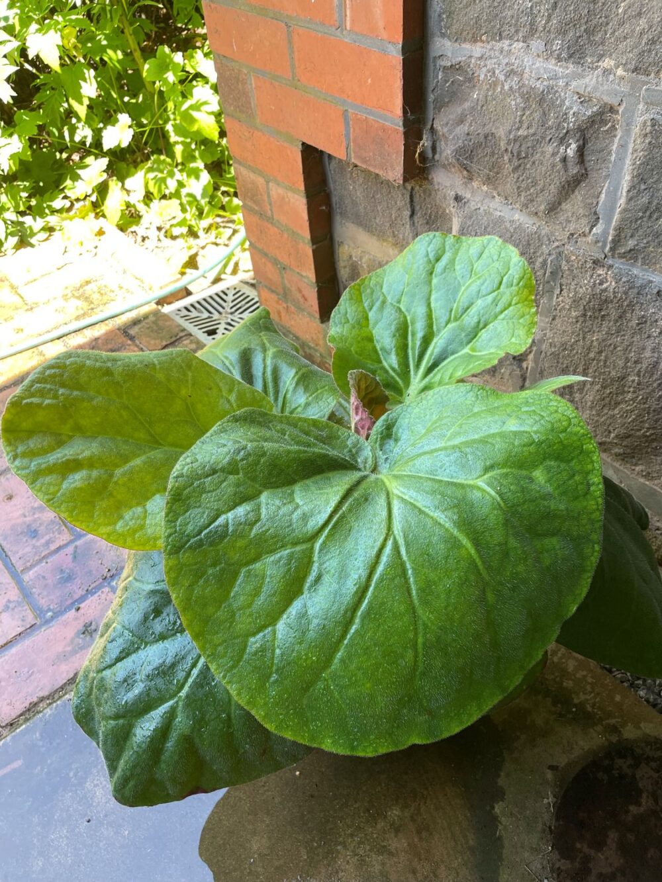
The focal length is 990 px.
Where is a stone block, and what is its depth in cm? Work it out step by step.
Location: (526, 141)
Opposite edges: (438, 81), (600, 190)
Size in the image = √((600 − 438)² + (190 − 81)²) = 195 px
Actual size ≈ 29.0 cm
Distance from the camera = focal length × actual size ÷ size in the image = 990 × 29.0 ÷ 195 = 147.2 cm
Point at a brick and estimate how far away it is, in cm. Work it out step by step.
Location: (349, 71)
Opposite edges: (292, 44), (402, 94)
Size in the image = √((402 − 292)² + (94 − 44)²) = 121 px
Actual size ≈ 19.8 cm
Distance from the camera = focal length × actual size ÷ size in the image = 990 × 19.8 ÷ 121 = 162.0 cm
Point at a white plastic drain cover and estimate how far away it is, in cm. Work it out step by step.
Location: (214, 309)
Opposite edges: (176, 321), (257, 297)
Size in the image = √((257 − 176)² + (321 − 297)²) = 84 px
Actual size ≈ 22.5 cm
Distance from the camera = focal length × actual size ÷ size in the image = 990 × 22.5 ÷ 84 = 265.2 cm
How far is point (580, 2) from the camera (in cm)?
129.4
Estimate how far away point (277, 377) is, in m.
1.374
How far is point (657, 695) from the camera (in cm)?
156.6
